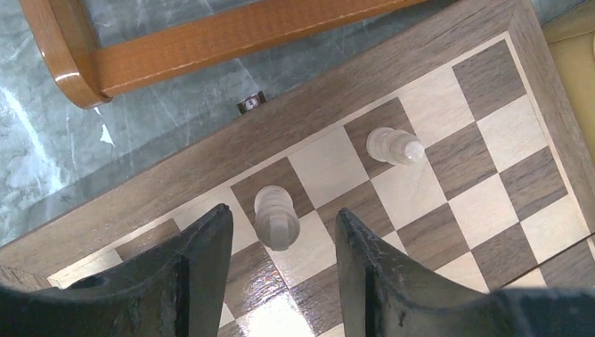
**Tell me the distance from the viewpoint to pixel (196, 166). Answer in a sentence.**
Pixel (196, 166) lies at roughly 7.1in from the camera.

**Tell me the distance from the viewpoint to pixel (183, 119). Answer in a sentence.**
Pixel (183, 119) lies at roughly 7.9in from the camera.

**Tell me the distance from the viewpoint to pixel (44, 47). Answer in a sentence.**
Pixel (44, 47) lies at roughly 5.9in from the camera.

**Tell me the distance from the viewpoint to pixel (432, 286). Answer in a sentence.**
Pixel (432, 286) lies at roughly 2.9in from the camera.

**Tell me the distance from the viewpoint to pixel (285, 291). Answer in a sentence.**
Pixel (285, 291) lies at roughly 7.6in from the camera.

